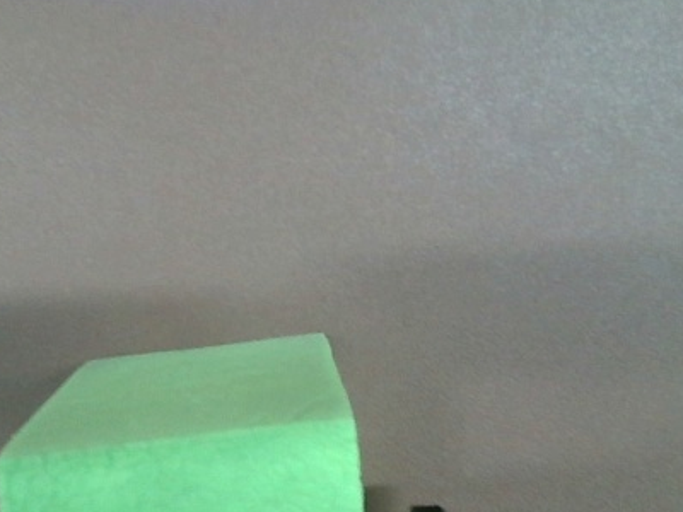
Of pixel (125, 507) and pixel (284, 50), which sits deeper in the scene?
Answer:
pixel (284, 50)
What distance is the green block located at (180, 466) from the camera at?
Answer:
108 millimetres
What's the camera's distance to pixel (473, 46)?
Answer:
163 millimetres
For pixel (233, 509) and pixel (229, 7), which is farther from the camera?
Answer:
pixel (229, 7)
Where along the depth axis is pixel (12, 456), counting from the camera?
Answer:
106 millimetres
